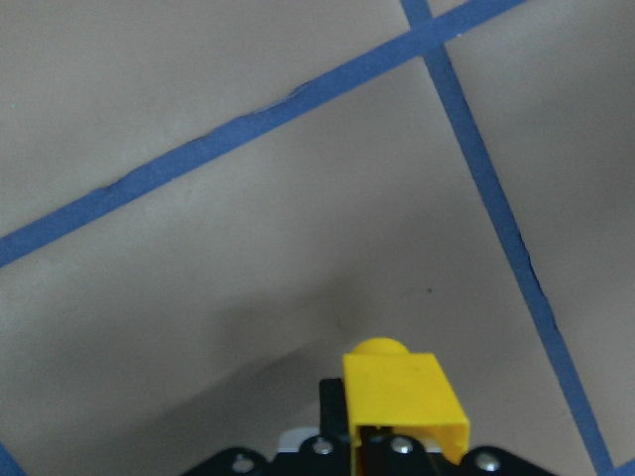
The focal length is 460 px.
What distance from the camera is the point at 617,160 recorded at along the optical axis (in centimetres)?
20.5

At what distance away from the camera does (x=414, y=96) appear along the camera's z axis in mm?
189

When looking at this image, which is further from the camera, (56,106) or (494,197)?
(494,197)

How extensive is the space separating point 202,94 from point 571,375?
0.211m

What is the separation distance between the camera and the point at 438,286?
20.5 centimetres

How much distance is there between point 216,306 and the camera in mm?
193

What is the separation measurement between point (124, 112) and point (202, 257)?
6.3 cm

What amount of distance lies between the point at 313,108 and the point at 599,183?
133 mm

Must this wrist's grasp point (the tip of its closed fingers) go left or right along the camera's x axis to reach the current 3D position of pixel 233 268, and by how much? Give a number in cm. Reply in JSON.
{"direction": "left", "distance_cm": 4.8}

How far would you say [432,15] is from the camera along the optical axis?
184 mm

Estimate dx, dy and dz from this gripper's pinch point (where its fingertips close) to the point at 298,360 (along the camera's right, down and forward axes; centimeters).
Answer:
(-2.2, -0.5, 4.2)

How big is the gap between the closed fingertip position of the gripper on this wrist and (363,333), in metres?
0.047

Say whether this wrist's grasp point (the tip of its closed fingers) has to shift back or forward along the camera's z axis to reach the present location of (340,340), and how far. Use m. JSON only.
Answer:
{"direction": "forward", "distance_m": 0.043}

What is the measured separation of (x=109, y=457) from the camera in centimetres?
20.0

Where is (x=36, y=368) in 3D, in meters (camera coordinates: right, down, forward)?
(-0.117, 0.053, 0.189)

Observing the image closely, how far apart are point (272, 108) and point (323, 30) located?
3.6cm

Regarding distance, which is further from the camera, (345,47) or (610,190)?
(610,190)

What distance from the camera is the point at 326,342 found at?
202 millimetres

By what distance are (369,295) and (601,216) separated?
0.368 ft

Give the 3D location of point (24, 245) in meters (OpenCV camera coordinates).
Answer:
(-0.116, 0.002, 0.180)

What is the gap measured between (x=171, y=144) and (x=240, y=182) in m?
0.030

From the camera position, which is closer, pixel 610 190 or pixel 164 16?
pixel 164 16

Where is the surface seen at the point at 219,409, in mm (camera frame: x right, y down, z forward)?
(-44, 74, 202)

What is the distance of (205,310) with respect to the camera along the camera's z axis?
0.193m

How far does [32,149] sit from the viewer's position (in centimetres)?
17.4
